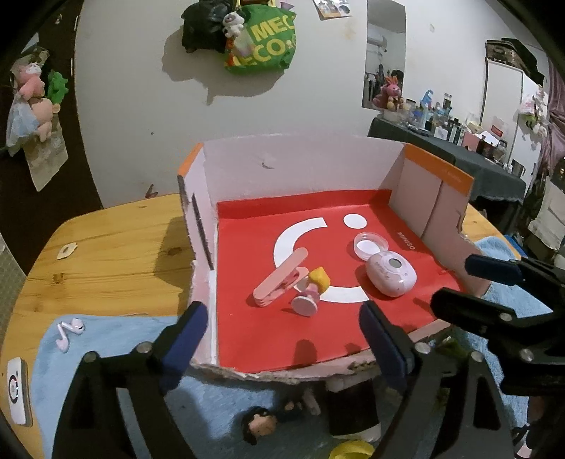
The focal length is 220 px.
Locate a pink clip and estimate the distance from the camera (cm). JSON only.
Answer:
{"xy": [279, 279], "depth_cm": 18.0}

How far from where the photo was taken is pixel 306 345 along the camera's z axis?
5.97 inches

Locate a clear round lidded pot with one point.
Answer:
(371, 245)

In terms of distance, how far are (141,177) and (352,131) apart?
1349 mm

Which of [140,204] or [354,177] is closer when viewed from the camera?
[354,177]

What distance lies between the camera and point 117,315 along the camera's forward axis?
6.67 inches

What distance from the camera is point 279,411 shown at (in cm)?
11.1

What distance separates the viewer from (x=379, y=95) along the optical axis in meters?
1.012

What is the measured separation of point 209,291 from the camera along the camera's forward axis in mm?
190

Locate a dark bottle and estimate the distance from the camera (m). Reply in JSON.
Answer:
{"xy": [353, 406], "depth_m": 0.105}

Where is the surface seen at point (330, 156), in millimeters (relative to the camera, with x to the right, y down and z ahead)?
(61, -114, 257)

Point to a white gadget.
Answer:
(16, 395)

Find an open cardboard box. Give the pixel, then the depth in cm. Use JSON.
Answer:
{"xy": [300, 166], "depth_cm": 25.9}

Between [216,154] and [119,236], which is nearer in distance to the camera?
[216,154]

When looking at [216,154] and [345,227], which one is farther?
[345,227]

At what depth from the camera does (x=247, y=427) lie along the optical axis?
0.315 feet

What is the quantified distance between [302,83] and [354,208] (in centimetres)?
103.2

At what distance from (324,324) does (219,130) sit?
117.9 centimetres

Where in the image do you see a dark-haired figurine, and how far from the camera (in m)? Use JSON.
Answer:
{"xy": [260, 424], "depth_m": 0.099}

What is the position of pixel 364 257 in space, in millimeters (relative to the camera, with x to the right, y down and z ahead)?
(89, 14, 226)

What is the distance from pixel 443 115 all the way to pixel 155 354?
162.0 cm

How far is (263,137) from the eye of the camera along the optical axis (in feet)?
0.748

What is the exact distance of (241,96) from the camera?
92.9 centimetres
